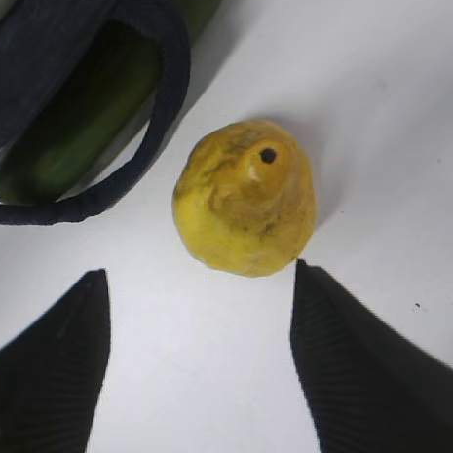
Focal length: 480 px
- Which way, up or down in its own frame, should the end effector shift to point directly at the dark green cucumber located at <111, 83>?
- Up
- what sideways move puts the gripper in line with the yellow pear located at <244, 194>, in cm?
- Right by 1.9 cm
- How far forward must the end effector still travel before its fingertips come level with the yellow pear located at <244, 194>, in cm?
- Roughly 8.2 cm
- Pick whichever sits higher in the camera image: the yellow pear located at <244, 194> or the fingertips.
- The yellow pear located at <244, 194>
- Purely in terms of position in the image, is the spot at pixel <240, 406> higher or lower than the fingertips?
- Lower
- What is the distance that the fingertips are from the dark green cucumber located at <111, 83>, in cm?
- Roughly 15.3 cm
